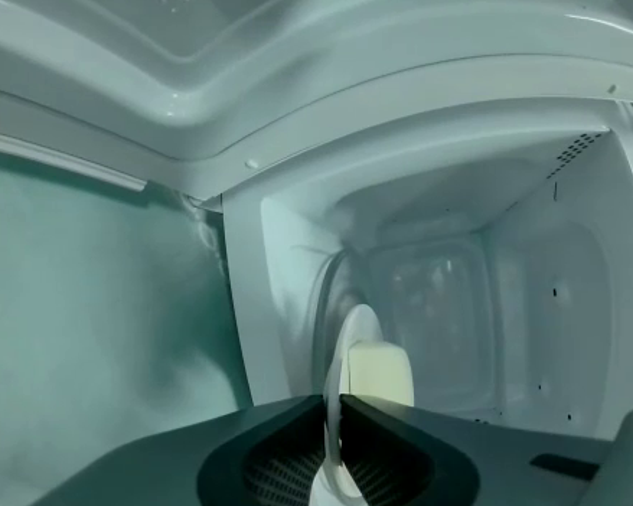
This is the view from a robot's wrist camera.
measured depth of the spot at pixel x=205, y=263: 5 in
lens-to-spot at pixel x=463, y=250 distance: 11 in
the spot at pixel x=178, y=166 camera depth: 3 in
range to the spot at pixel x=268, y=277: 4 in
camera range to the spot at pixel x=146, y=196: 4 in
